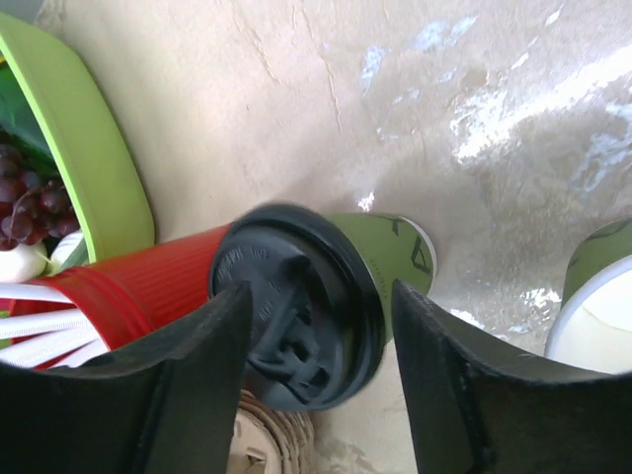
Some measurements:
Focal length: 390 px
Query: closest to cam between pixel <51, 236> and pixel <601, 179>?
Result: pixel <601, 179>
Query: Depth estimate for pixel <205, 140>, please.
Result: 31.4 cm
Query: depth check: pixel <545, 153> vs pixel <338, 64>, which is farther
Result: pixel <338, 64>
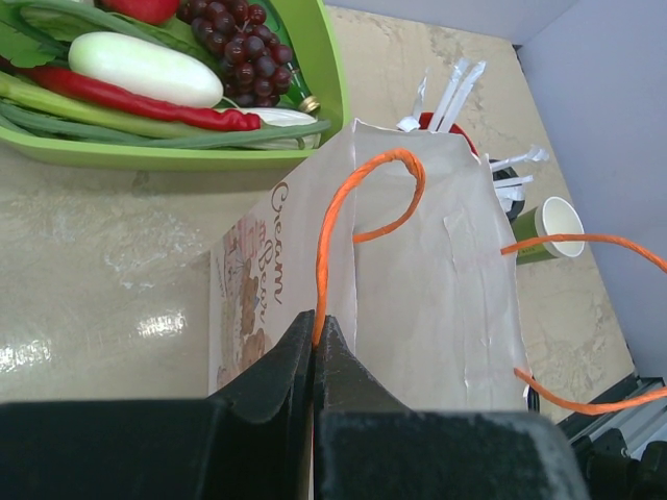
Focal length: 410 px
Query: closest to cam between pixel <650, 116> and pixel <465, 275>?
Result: pixel <465, 275>
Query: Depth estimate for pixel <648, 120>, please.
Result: 72.0 cm
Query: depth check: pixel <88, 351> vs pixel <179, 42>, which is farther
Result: pixel <179, 42>
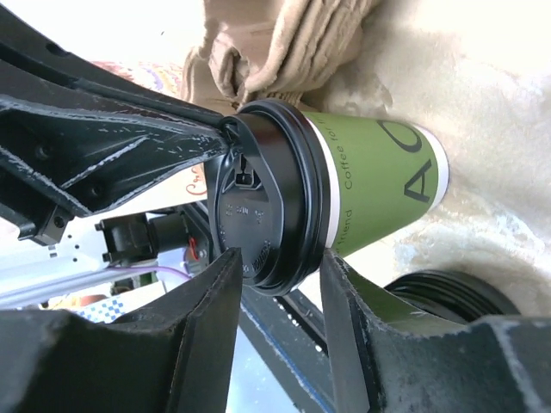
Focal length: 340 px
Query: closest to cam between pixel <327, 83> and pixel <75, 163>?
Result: pixel <75, 163>
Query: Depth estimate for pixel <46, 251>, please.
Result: 45.3 cm
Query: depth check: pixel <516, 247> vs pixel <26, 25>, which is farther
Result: pixel <516, 247>
